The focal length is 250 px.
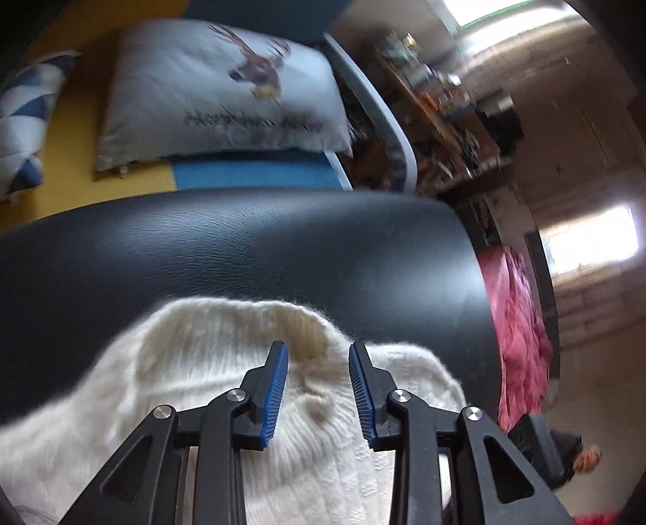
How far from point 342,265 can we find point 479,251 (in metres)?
2.443

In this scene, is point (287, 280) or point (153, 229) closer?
point (153, 229)

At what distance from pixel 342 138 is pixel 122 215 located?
0.517 metres

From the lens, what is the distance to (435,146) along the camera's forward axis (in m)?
0.964

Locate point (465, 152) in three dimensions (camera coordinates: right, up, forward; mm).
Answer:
(909, 796, 1184)

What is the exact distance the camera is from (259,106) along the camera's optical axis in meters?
0.331

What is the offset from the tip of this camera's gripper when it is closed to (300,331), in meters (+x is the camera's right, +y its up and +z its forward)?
(-0.010, 0.006, 0.008)

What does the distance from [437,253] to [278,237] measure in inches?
11.07

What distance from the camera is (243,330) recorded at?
12.3 centimetres

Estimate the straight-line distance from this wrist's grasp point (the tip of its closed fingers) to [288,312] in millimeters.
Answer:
24

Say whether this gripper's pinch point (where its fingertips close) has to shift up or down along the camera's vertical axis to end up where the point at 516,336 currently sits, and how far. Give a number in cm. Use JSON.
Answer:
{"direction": "down", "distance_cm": 21.4}

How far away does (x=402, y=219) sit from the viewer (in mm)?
303

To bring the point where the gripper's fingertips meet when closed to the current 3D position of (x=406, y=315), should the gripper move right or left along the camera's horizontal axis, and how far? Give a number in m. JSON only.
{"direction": "right", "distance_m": 0.094}

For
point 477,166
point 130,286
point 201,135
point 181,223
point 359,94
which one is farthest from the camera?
point 477,166

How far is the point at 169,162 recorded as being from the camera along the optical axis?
0.314m

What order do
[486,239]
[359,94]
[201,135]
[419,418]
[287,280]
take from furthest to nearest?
[486,239]
[359,94]
[201,135]
[287,280]
[419,418]

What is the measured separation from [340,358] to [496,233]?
2.630 m

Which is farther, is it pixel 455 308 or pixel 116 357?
pixel 455 308

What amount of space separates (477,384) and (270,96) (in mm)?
641

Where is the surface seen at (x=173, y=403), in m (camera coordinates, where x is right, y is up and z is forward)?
(-0.067, -0.056, 0.089)

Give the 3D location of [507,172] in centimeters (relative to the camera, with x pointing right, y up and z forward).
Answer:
(193.5, 111.3, 179.8)

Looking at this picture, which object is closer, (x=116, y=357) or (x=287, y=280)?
(x=116, y=357)

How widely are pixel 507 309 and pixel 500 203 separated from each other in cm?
161.1

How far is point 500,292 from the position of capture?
1030 mm

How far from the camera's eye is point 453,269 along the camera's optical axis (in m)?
0.384

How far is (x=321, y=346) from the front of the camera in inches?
5.64

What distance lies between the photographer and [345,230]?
0.721 ft
